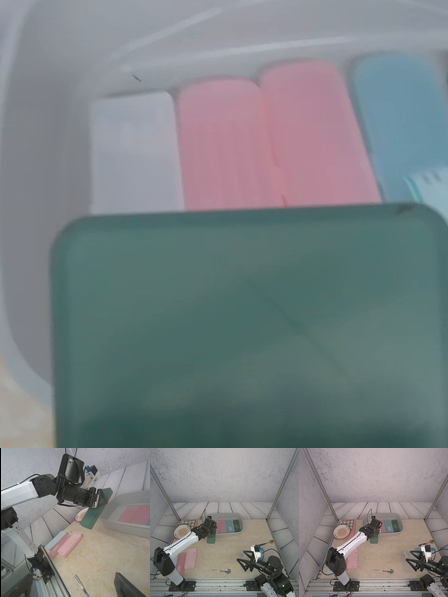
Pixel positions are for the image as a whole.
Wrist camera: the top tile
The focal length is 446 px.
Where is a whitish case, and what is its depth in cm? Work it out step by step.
Position in the image: (135, 157)
Edge pixels: (90, 154), (178, 150)
Size in the image = √((178 - 90)² + (154 - 150)²) = 88 px
Real size ≈ 6.9 cm
Distance from the camera = focal length × real size / size in the image = 446 × 6.9 / 88 = 35.0 cm
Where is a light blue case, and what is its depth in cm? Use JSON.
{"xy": [414, 149], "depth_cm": 36.0}
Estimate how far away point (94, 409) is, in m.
0.067
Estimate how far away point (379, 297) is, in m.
0.070
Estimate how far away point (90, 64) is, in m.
0.384
